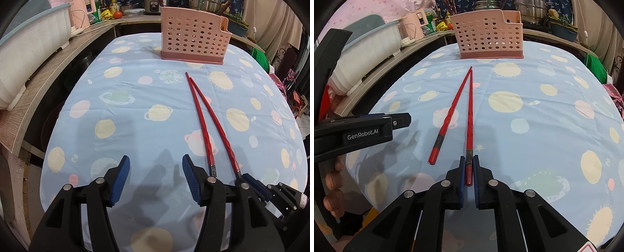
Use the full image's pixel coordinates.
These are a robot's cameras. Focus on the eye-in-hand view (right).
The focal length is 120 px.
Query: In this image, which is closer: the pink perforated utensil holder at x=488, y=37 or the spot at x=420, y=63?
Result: The pink perforated utensil holder at x=488, y=37 is nearer.
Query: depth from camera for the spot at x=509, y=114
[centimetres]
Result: I'd say 16.0 cm.
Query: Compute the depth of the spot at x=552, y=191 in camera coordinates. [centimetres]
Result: 9.0 cm or so.
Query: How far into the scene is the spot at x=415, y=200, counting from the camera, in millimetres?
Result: I'd estimate 61 mm.
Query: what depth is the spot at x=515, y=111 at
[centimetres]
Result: Maybe 16.1 cm.
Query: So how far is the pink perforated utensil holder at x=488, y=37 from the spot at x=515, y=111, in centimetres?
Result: 22.5 cm or so.
